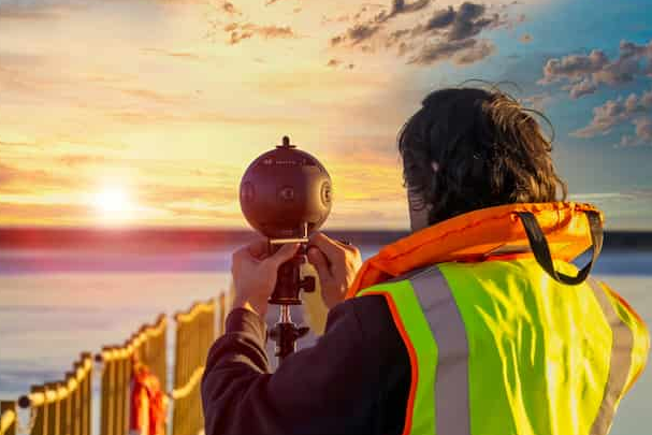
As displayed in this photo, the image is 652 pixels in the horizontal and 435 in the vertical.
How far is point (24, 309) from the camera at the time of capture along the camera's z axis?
39059 mm

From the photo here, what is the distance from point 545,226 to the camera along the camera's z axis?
177 cm

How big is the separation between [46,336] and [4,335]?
49.5 inches

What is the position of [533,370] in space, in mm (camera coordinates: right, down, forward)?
(330, 243, 1771)

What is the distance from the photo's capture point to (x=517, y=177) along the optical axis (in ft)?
6.16

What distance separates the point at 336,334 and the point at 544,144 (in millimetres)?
520

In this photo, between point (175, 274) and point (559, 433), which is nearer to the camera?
point (559, 433)

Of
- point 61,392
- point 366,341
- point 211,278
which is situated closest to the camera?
point 366,341

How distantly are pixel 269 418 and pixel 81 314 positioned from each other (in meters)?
36.4

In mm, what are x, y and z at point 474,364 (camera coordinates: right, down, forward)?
(229, 227, 1720)

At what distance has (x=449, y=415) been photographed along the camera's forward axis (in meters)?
1.73

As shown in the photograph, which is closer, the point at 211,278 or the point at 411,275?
the point at 411,275

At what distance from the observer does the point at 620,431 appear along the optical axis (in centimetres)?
1810

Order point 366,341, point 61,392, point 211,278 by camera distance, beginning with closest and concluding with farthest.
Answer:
point 366,341 → point 61,392 → point 211,278

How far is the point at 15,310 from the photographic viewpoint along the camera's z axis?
38528mm

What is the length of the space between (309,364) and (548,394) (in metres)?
0.40

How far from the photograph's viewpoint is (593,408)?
1936 mm

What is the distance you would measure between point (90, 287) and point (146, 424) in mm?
48584

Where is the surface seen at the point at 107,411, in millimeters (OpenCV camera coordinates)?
(-1281, 1142, 6548)

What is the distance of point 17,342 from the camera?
28261 mm

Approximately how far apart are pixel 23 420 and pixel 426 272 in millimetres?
3498

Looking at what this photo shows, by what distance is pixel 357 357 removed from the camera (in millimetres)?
1676
